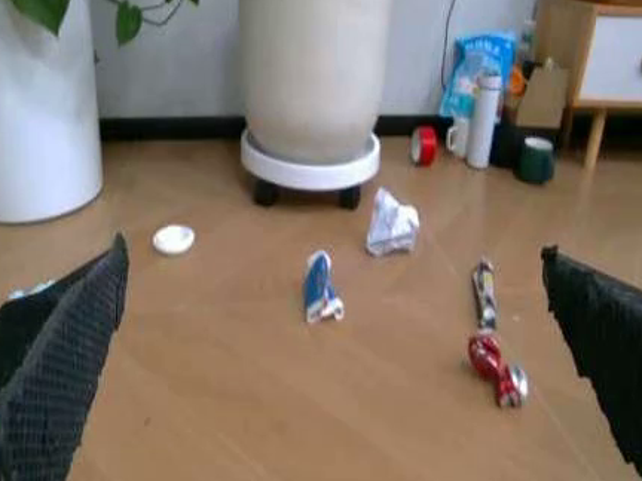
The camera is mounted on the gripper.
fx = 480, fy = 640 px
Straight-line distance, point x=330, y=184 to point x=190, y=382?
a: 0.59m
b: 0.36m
a

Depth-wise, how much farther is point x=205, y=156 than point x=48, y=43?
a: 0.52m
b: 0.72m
a

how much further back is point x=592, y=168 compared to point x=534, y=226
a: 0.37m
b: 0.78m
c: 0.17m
a

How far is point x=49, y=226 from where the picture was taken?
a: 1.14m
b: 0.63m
a

